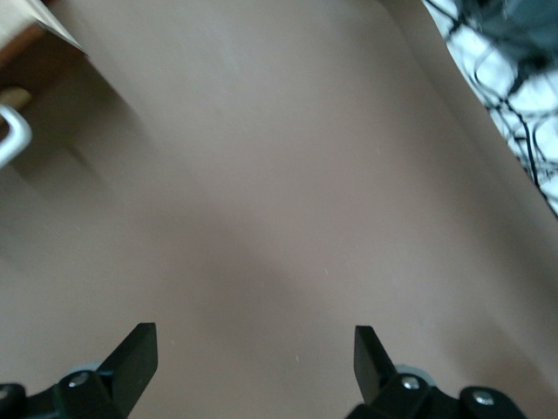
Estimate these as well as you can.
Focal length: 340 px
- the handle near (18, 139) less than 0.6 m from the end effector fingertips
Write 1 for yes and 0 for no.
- 1
